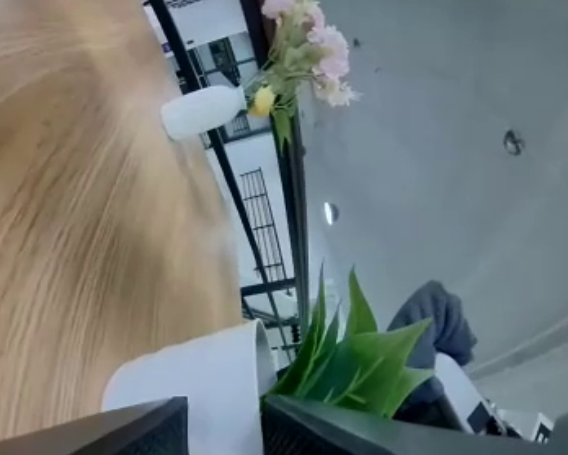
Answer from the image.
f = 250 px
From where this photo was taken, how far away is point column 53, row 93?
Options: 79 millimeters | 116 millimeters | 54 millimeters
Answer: 116 millimeters
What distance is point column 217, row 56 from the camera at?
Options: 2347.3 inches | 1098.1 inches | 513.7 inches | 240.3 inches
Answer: 240.3 inches
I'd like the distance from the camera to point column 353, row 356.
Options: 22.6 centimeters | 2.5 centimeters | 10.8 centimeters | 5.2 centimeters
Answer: 10.8 centimeters
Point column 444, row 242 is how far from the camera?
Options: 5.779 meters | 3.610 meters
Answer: 3.610 meters
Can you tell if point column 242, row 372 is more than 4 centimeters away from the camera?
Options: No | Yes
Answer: Yes
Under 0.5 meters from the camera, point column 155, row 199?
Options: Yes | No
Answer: Yes
